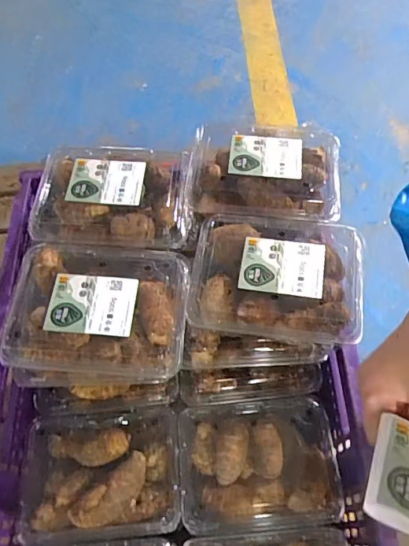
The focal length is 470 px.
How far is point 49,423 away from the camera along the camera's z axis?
21.14 inches

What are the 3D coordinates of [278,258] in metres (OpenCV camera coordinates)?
(0.073, -0.014, 0.459)

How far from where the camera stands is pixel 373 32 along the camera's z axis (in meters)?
1.566

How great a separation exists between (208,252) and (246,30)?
50.99 inches

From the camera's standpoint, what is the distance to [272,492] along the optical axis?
51.6cm

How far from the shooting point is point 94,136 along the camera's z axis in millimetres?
1358

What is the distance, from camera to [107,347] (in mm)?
453

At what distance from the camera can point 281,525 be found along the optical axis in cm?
48.5

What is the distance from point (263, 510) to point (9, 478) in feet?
0.892

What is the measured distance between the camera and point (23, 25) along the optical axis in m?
1.489

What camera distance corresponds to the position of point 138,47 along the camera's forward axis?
1.459 meters

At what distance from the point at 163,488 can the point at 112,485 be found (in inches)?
2.42

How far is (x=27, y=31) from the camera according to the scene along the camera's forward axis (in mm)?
1480

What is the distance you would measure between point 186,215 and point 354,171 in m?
0.893

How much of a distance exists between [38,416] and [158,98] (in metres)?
1.093

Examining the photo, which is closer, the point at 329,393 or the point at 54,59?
the point at 329,393

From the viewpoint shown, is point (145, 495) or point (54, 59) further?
point (54, 59)

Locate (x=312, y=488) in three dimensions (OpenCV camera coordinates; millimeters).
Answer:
(115, 230, 492)

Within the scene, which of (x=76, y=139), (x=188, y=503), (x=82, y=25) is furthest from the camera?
(x=82, y=25)

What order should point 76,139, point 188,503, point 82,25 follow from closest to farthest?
point 188,503 < point 76,139 < point 82,25

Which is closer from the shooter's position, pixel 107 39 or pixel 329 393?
pixel 329 393

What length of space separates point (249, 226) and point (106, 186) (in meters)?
0.159

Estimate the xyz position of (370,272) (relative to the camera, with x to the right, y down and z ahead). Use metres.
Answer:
(0.386, -0.001, 1.072)
